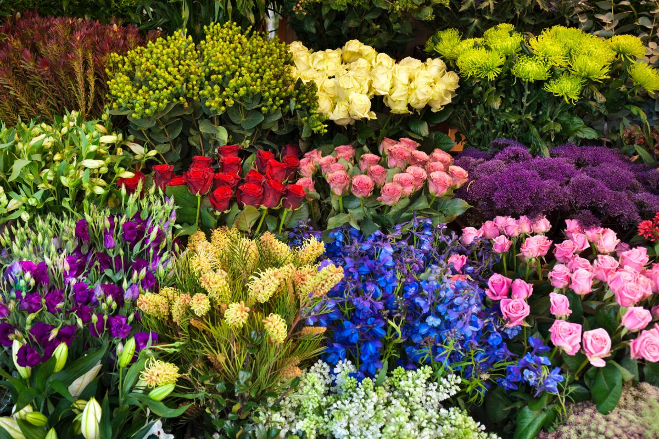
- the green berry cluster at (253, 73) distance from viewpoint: 1.33 m
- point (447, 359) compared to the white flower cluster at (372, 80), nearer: point (447, 359)
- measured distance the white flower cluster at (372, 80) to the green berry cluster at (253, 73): 0.25 m
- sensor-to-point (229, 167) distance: 1.22 m
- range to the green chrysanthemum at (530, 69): 1.37 m
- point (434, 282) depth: 1.02 m
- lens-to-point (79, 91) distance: 1.38 m
